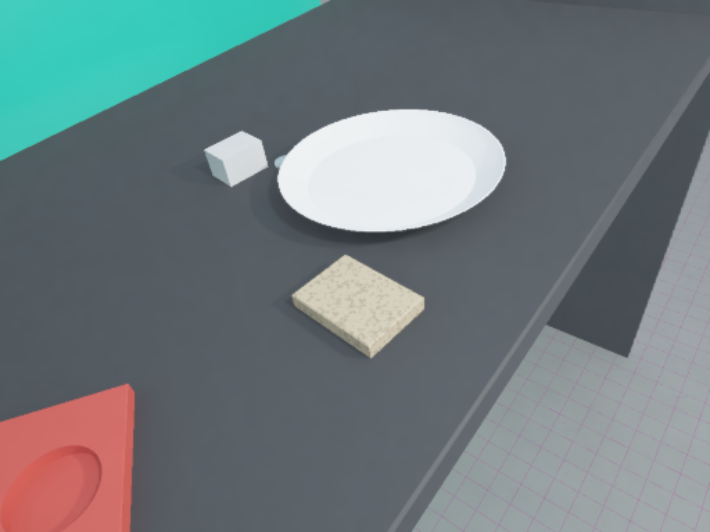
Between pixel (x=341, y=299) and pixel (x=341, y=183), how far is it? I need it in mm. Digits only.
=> 147
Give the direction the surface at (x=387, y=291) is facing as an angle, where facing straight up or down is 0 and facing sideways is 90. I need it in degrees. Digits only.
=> 0
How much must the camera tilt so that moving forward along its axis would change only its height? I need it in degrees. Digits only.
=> 48
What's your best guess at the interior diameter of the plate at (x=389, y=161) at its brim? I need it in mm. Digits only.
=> 186
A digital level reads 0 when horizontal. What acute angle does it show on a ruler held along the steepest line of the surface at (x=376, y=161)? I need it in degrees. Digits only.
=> 0
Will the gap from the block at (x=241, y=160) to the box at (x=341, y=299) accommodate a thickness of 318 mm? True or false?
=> false
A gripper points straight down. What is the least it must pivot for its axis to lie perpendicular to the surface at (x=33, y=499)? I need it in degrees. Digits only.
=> 0
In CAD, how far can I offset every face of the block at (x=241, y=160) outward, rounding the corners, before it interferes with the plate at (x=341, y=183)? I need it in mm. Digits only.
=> 29
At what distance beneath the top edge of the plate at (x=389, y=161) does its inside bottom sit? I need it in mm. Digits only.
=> 15
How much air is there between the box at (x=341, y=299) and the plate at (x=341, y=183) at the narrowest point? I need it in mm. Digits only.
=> 19
